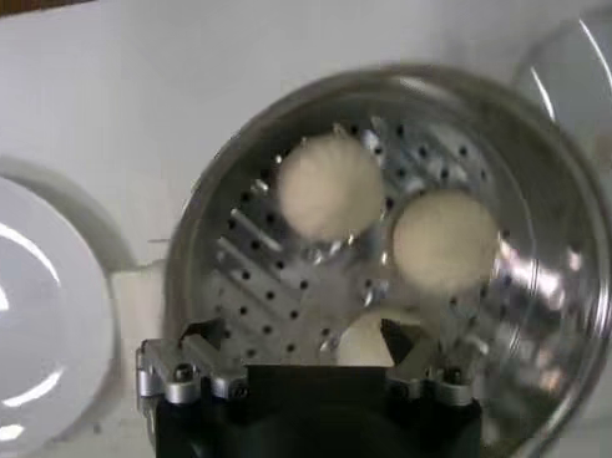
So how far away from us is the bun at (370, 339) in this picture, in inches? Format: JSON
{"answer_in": 12.1}

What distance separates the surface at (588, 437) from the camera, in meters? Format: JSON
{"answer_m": 0.557}

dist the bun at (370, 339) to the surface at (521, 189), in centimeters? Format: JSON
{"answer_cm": 16.7}

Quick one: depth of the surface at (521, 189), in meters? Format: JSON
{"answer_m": 0.332}

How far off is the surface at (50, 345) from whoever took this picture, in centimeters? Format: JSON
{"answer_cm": 43.5}

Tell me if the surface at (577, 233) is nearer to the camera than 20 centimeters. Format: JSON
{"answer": false}

